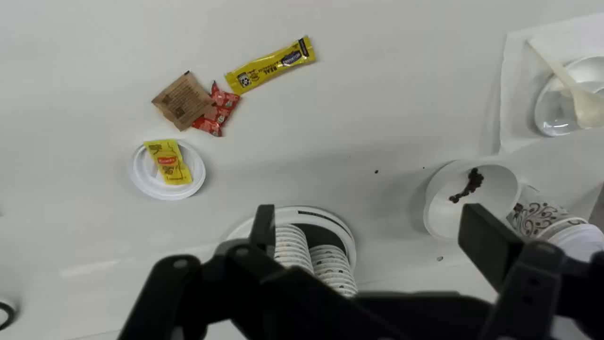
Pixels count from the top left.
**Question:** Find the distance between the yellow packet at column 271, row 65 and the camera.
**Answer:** 0.404 m

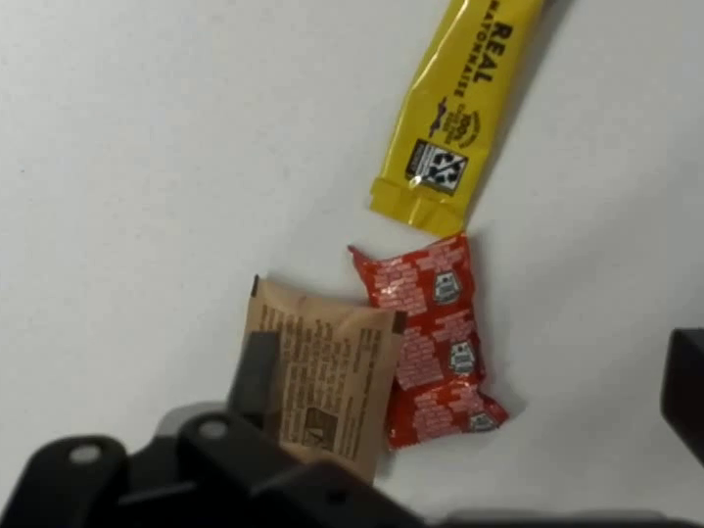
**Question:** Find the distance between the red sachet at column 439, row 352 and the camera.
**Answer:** 0.217 m

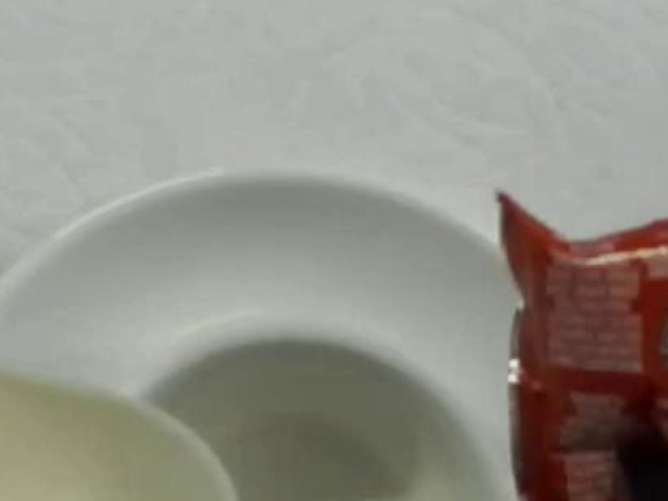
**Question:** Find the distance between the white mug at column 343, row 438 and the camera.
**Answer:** 0.206 m

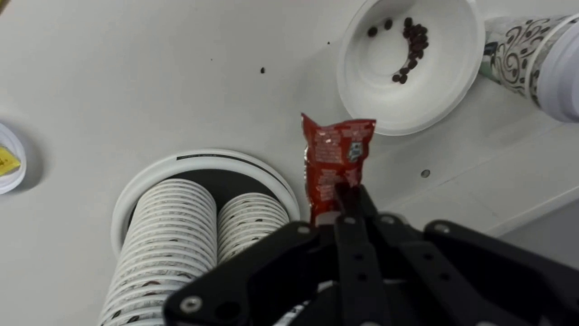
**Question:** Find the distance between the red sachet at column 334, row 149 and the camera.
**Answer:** 0.149 m

